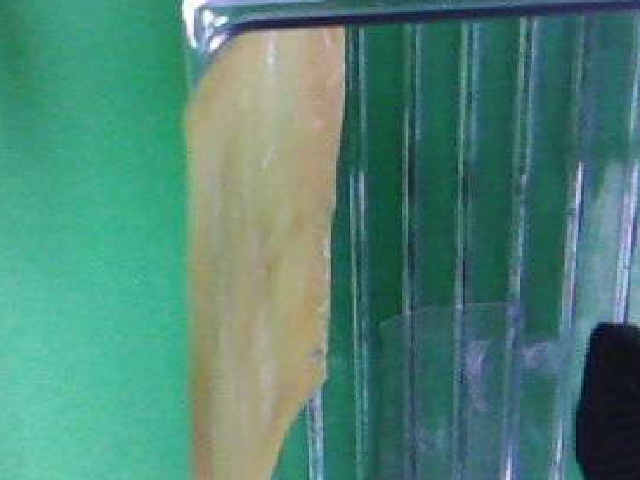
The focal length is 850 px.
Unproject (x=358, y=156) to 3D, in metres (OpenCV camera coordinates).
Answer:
(0.008, -0.017, 0.177)

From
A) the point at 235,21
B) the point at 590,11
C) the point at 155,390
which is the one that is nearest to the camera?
the point at 235,21

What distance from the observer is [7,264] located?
0.597ft

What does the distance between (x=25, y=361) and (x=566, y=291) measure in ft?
0.395

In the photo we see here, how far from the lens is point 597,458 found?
12.3 cm

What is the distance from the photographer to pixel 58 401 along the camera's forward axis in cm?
19.6

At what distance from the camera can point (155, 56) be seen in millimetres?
166

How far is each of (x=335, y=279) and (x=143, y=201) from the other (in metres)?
0.045

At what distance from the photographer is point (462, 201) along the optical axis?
183 millimetres

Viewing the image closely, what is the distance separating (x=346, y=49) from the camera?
168mm

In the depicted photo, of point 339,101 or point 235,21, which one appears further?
point 339,101

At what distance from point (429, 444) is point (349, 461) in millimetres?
19

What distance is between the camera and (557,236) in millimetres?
187

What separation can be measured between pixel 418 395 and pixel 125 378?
0.067 meters

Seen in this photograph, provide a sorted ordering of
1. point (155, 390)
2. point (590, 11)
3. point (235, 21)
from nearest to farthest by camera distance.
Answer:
point (235, 21), point (590, 11), point (155, 390)

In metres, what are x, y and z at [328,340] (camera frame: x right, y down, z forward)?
(0.002, 0.022, 0.194)

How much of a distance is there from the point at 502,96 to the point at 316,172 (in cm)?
4.0

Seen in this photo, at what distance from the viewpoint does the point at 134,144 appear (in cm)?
17.3

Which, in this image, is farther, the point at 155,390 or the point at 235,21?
the point at 155,390

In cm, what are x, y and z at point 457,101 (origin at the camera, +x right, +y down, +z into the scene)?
(2.7, -2.8, 17.4)

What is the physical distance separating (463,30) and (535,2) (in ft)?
0.045

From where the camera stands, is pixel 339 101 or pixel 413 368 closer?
pixel 339 101

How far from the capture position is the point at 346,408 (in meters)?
0.201
